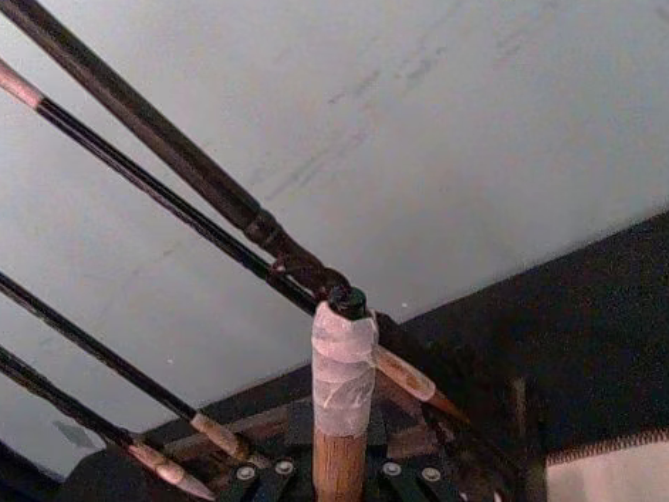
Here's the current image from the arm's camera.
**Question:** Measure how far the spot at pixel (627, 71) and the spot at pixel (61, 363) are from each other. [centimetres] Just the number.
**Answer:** 67.3

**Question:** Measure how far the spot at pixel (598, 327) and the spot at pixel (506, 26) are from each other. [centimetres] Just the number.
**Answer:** 17.9

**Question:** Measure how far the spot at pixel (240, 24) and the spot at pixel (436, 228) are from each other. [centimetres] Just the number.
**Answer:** 19.3

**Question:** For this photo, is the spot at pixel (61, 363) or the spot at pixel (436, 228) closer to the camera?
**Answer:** spot at pixel (436, 228)

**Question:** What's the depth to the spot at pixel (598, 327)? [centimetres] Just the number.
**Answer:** 33.3

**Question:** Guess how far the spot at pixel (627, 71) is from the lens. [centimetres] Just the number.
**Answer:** 30.8

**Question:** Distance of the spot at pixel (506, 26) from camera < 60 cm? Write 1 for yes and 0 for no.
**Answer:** 1

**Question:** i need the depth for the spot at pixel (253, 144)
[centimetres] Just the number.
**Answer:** 39.4

